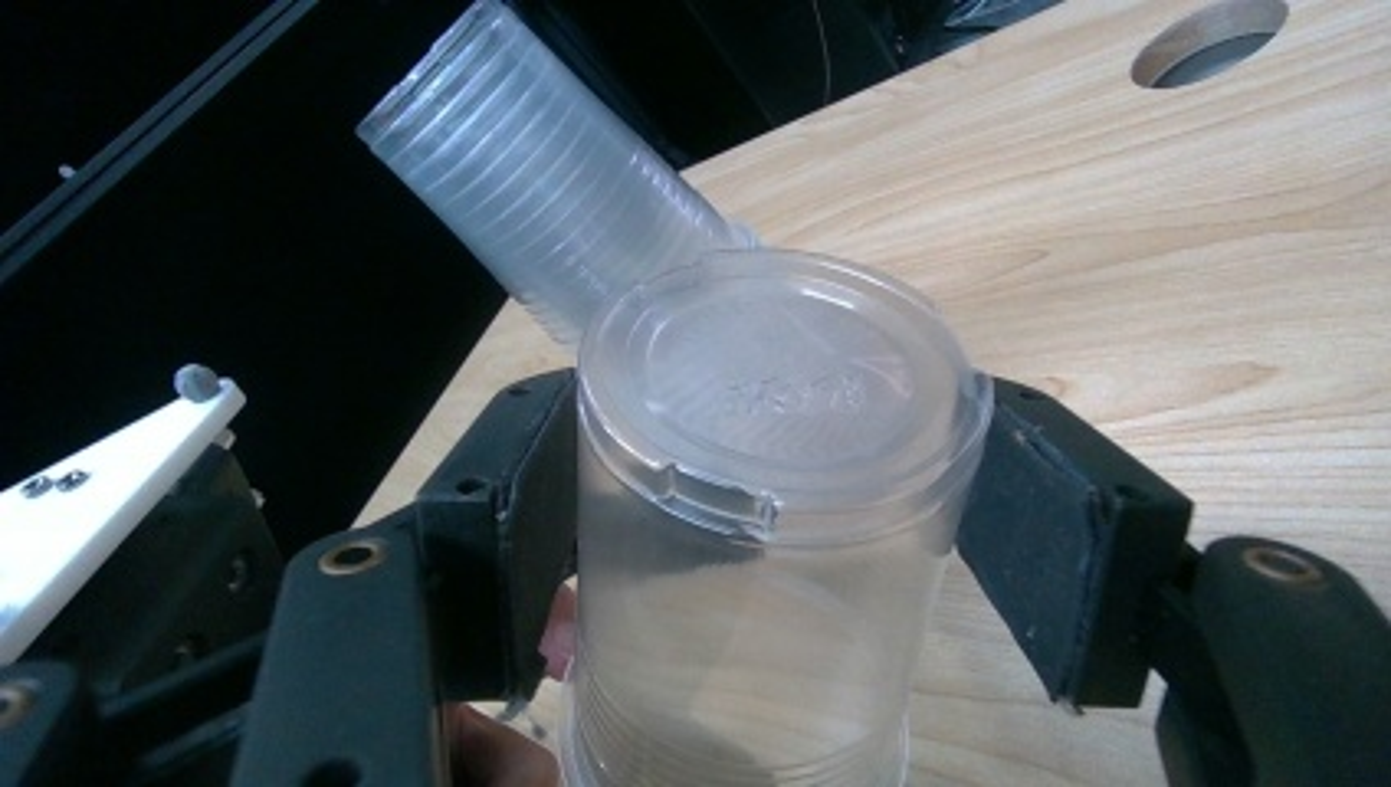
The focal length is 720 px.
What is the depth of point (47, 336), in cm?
75.2
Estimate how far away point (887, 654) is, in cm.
9.6
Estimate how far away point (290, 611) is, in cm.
6.1
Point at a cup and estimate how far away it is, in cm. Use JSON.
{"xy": [785, 395], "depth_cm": 9.3}
